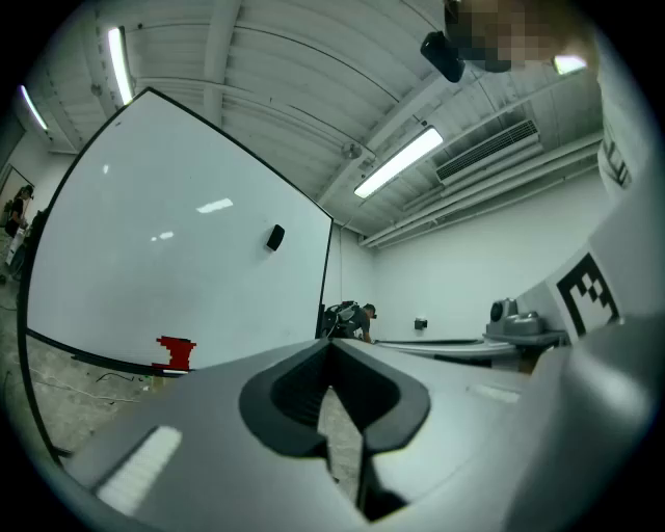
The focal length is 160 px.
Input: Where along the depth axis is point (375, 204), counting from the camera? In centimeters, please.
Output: Approx. 223.7 cm.
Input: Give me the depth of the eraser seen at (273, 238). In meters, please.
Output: Approx. 0.601 m.
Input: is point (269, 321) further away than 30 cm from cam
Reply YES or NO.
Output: YES.
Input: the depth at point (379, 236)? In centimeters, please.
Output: Approx. 245.1 cm.
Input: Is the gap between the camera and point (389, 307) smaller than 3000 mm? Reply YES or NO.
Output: YES.
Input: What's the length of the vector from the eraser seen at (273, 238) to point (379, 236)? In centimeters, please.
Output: Approx. 213.7 cm.
